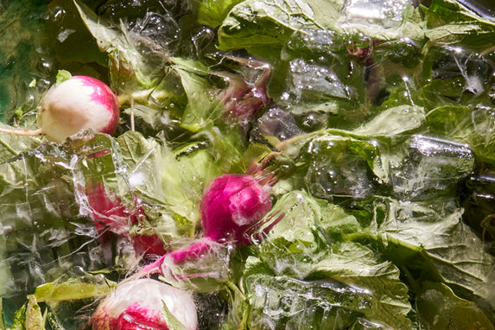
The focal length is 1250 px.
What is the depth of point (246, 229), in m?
0.440
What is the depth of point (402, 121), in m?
0.454
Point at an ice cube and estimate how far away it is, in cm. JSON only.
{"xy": [432, 168], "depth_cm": 44.1}
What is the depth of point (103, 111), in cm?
46.4
